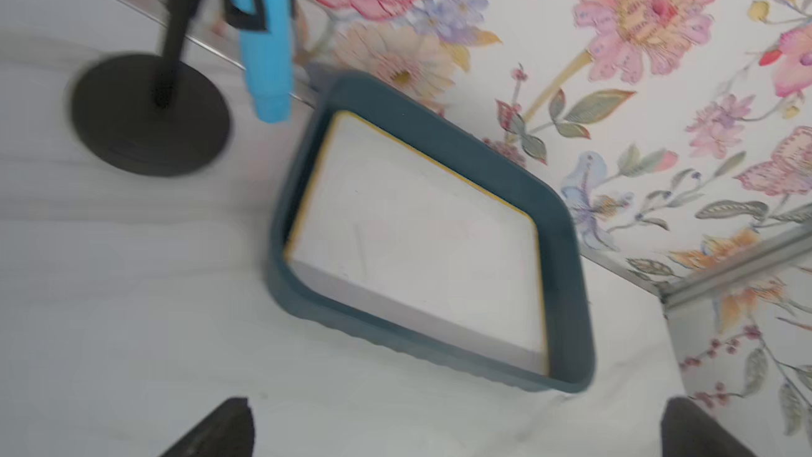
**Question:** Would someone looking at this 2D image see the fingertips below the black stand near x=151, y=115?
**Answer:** Yes.

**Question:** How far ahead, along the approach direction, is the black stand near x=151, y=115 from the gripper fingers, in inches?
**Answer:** 10.7 in in the pointing direction.

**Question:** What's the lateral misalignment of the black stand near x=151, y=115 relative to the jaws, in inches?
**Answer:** About 10.2 in left, I think.

